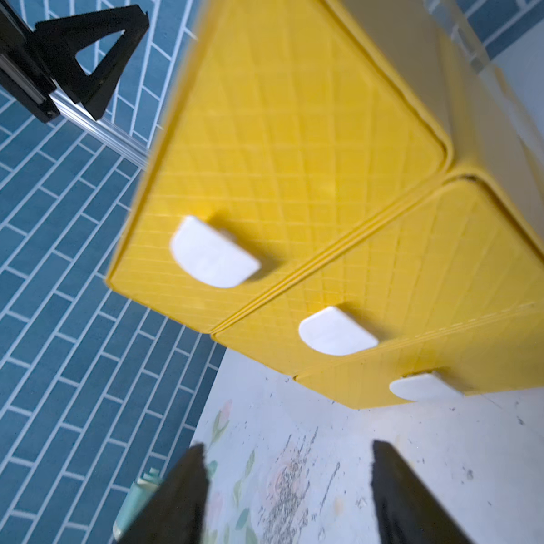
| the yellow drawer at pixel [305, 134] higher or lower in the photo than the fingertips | higher |
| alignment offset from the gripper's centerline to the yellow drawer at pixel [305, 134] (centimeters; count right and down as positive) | (0.6, -8.4) |
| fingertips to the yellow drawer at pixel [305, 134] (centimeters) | 9.2 |
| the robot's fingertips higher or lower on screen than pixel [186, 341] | lower |
